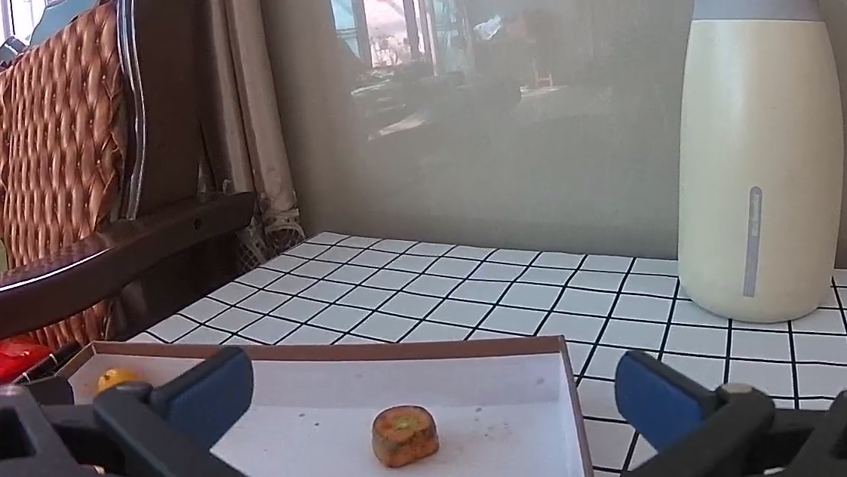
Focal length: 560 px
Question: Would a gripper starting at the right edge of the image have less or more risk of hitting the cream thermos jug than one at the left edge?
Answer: more

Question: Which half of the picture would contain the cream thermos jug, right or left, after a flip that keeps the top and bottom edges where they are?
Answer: left

